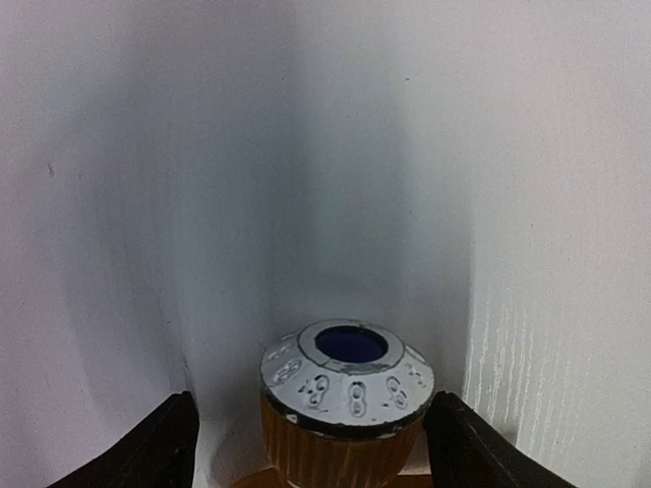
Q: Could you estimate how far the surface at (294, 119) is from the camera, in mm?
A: ~89 millimeters
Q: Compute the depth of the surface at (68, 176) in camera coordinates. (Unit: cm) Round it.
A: ~9 centimeters
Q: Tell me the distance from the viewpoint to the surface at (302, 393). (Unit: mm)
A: ~71 millimeters
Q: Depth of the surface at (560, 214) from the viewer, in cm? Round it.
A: ~9 centimeters
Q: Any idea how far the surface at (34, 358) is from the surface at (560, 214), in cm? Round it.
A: ~19 centimeters
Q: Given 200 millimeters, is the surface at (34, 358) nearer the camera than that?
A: yes
